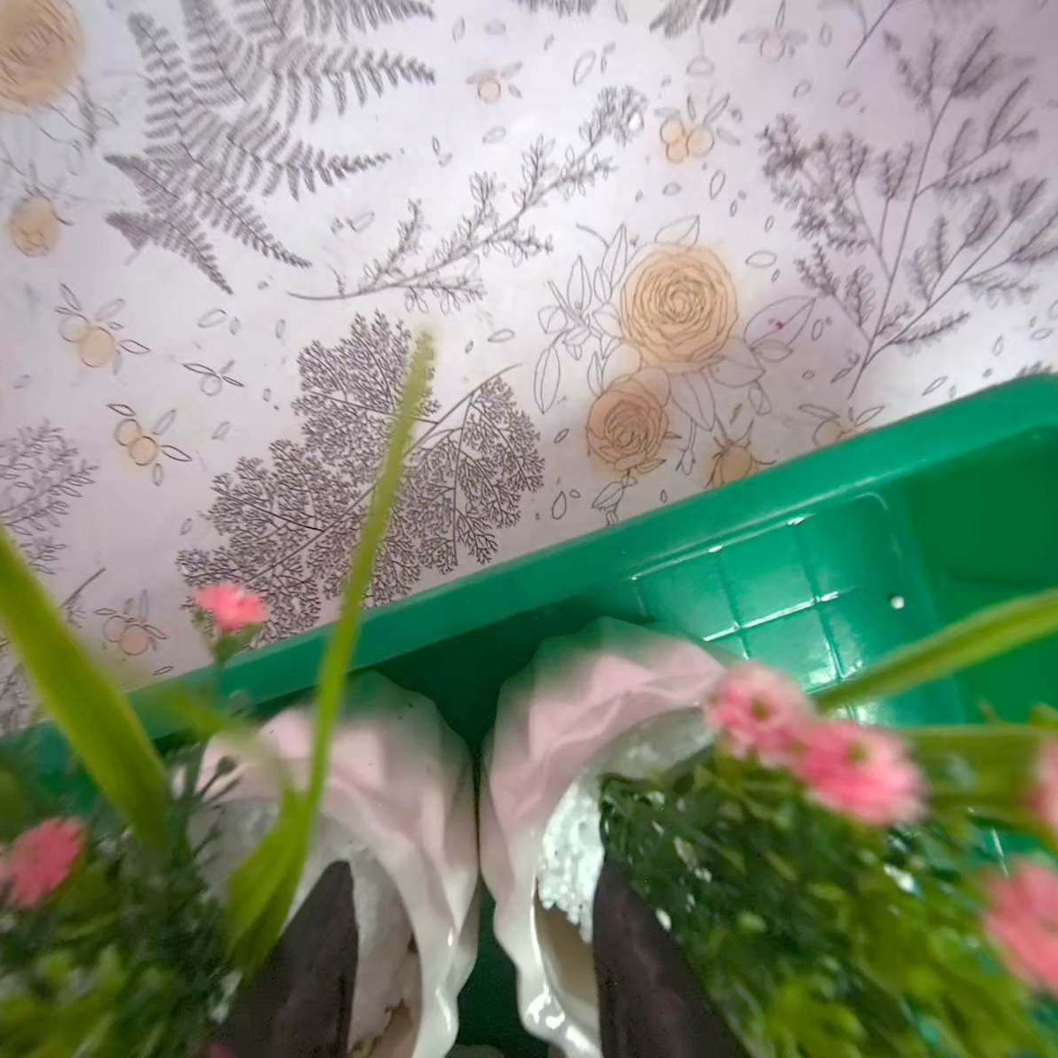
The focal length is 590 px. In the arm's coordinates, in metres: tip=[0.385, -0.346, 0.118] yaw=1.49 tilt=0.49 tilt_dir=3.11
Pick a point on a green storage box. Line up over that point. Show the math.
Green storage box: pixel (981, 501)
Spot straight below the gripper: (490, 720)
Error right in the image ≈ 0.130 m
Error up in the image ≈ 0.063 m
Image right, in the arm's axes = (cos(yaw), sin(yaw)) = (cos(1.49), sin(1.49)) = (0.081, 0.997)
Image up, in the arm's axes = (-sin(yaw), cos(yaw)) = (-0.997, 0.081)
Move = error right * image right + error up * image up = 0.130 * (0.081, 0.997) + 0.063 * (-0.997, 0.081) = (-0.052, 0.135) m
Goal = tip + move = (0.385, -0.346) + (-0.052, 0.135) = (0.333, -0.211) m
Length of the move = sqrt((-0.052)^2 + 0.135^2) = 0.145 m
Already lined up (within 0.02 m)? 0.145 >= 0.02, so no
